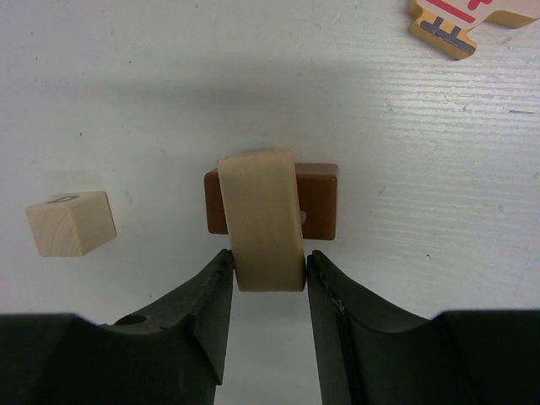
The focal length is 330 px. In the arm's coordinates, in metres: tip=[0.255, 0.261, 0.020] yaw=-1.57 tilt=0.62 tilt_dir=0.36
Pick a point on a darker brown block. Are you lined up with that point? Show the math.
Darker brown block: at (315, 177)
Spot straight below the gripper: (269, 256)
Error right in the image ≈ 0.019 m
Error up in the image ≈ 0.035 m
Image right, in the arm's axes = (cos(yaw), sin(yaw)) = (cos(-1.57), sin(-1.57)) = (0.001, -1.000)
Image up, in the arm's axes = (-sin(yaw), cos(yaw)) = (1.000, 0.001)
Move = error right × image right + error up × image up = 0.019 × (0.001, -1.000) + 0.035 × (1.000, 0.001) = (0.035, -0.019) m
Goal = tip + move = (0.255, 0.261) + (0.035, -0.019) = (0.290, 0.242) m
Length of the move = √(0.035² + (-0.019)²) = 0.040 m
Lined up (within 0.02 m)? 0.040 ≥ 0.02, so no
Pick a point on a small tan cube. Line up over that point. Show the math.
Small tan cube: at (70, 225)
Spot straight below the gripper: (269, 256)
Error right in the image ≈ -0.110 m
Error up in the image ≈ 0.005 m
Image right, in the arm's axes = (cos(yaw), sin(yaw)) = (cos(-1.57), sin(-1.57)) = (0.001, -1.000)
Image up, in the arm's axes = (-sin(yaw), cos(yaw)) = (1.000, 0.001)
Move = error right × image right + error up × image up = -0.110 × (0.001, -1.000) + 0.005 × (1.000, 0.001) = (0.005, 0.110) m
Goal = tip + move = (0.255, 0.261) + (0.005, 0.110) = (0.260, 0.371) m
Length of the move = √(0.005² + 0.110²) = 0.110 m
Lined up before moving (within 0.02 m)? 0.110 ≥ 0.02, so no
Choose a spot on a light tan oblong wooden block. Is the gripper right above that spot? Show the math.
Light tan oblong wooden block: at (257, 181)
Spot straight below the gripper: (269, 256)
Error right in the image ≈ -0.002 m
Error up in the image ≈ 0.036 m
Image right, in the arm's axes = (cos(yaw), sin(yaw)) = (cos(-1.57), sin(-1.57)) = (0.001, -1.000)
Image up, in the arm's axes = (-sin(yaw), cos(yaw)) = (1.000, 0.001)
Move = error right × image right + error up × image up = -0.002 × (0.001, -1.000) + 0.036 × (1.000, 0.001) = (0.036, 0.002) m
Goal = tip + move = (0.255, 0.261) + (0.036, 0.002) = (0.291, 0.263) m
Length of the move = √(0.036² + 0.002²) = 0.036 m
Lined up (within 0.02 m)? 0.036 ≥ 0.02, so no
